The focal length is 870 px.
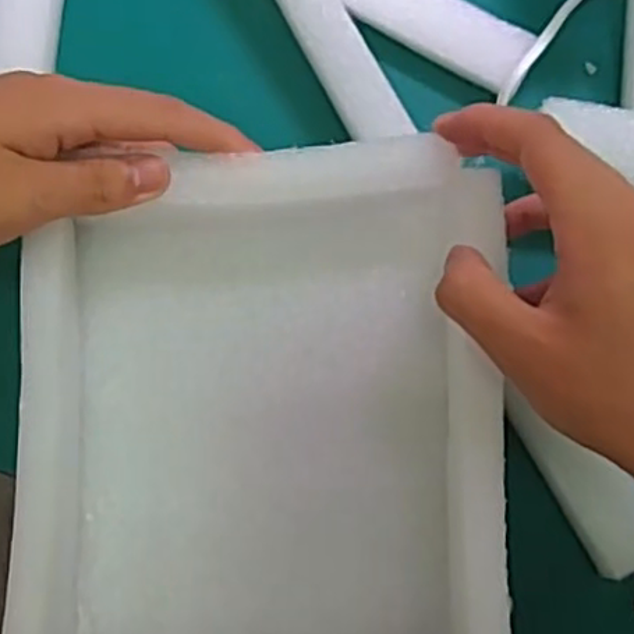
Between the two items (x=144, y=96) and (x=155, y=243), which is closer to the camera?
(x=144, y=96)

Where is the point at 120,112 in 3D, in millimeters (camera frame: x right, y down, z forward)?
(-70, -73, 309)

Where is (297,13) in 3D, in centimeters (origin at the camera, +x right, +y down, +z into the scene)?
(-0.9, -13.4, 38.8)

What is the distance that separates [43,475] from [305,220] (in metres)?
0.139

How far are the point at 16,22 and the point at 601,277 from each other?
0.279 meters

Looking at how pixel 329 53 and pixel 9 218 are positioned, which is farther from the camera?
pixel 329 53

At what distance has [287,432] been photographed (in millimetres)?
354

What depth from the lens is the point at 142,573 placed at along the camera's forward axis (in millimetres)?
344

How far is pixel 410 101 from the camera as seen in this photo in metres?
0.424

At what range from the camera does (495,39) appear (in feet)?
1.350

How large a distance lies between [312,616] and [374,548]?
0.118ft

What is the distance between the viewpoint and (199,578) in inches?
13.56

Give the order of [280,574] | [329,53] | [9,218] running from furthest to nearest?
[329,53] > [280,574] > [9,218]

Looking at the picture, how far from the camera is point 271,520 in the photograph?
349 millimetres

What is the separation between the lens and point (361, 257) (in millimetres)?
348

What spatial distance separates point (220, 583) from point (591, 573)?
161 mm

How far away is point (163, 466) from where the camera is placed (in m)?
0.353

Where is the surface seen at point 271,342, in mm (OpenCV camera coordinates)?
(-19, 10, 357)

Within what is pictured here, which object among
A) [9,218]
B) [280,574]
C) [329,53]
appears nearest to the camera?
[9,218]

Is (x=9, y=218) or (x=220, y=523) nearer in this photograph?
(x=9, y=218)

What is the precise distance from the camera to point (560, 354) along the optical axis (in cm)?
28.6

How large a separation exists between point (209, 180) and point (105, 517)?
0.141 m

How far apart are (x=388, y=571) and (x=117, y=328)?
0.482 feet
